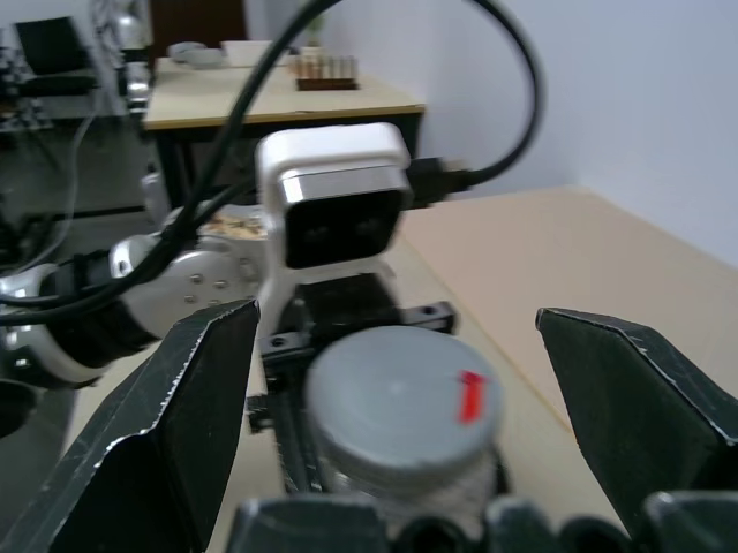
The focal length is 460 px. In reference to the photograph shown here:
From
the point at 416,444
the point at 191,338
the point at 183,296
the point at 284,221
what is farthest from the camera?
the point at 183,296

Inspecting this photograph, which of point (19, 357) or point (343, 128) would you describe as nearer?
point (343, 128)

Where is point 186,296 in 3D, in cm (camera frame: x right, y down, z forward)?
(-8.3, 0.9, 21.5)

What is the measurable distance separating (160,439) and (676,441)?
0.231 ft

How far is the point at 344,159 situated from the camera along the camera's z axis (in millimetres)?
146

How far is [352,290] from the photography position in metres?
0.18

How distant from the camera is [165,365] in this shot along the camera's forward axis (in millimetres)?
67

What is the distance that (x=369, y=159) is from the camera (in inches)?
5.83

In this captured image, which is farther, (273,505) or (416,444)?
(416,444)

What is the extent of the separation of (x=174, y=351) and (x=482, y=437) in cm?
7.0

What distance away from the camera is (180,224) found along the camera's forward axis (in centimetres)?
16.9

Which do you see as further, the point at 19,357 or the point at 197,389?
the point at 19,357

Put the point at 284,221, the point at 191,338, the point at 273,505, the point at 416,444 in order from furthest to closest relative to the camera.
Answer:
the point at 284,221, the point at 416,444, the point at 191,338, the point at 273,505

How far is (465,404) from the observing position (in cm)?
10.8

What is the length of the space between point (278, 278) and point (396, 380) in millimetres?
77

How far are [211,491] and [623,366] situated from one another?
7.0cm

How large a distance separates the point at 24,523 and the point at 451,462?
7.6cm

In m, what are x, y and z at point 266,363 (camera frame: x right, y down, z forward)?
(-0.032, 0.029, 0.154)

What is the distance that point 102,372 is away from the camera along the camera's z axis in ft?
0.88

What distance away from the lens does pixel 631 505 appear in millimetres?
71

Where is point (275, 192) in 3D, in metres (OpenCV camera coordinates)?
(-0.027, -0.027, 0.146)

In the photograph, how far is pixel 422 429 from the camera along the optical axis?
0.338 feet

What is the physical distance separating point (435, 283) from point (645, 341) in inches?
19.15
